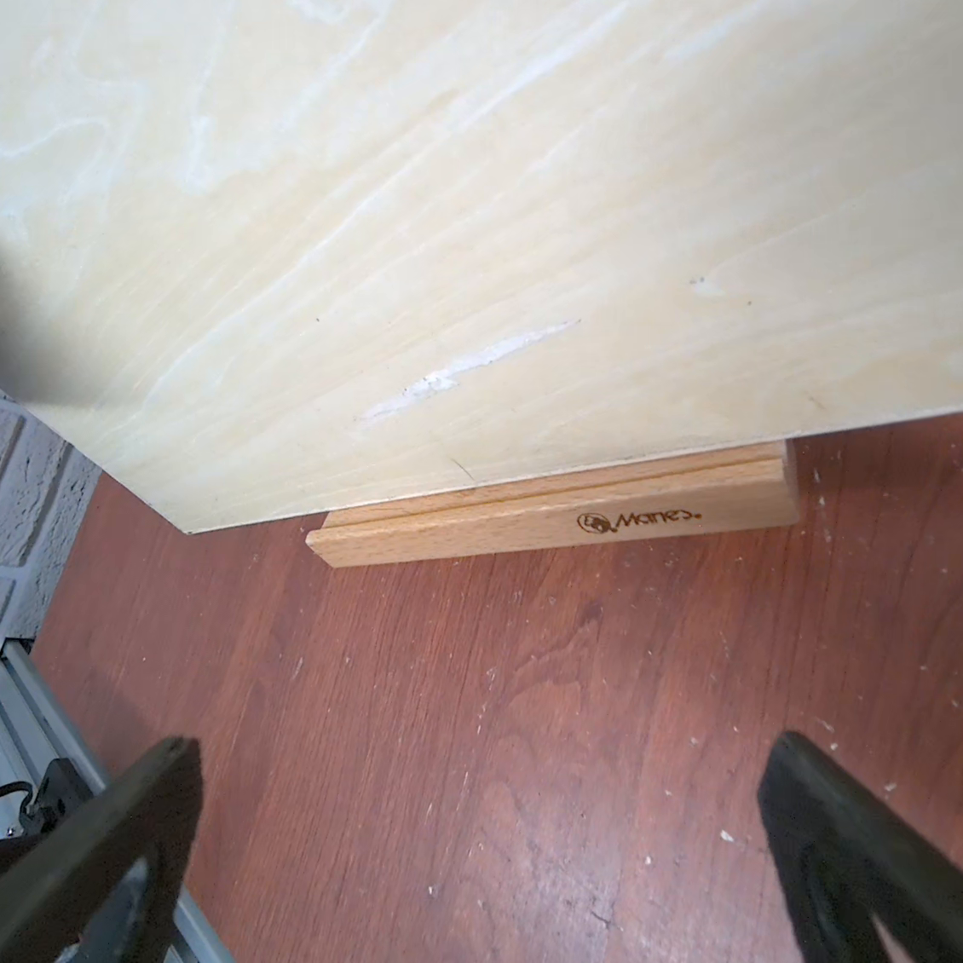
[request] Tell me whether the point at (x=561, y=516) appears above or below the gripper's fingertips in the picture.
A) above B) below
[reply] A
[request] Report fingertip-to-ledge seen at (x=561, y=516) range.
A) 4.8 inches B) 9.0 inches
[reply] A
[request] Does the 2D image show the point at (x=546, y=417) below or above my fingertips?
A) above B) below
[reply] A
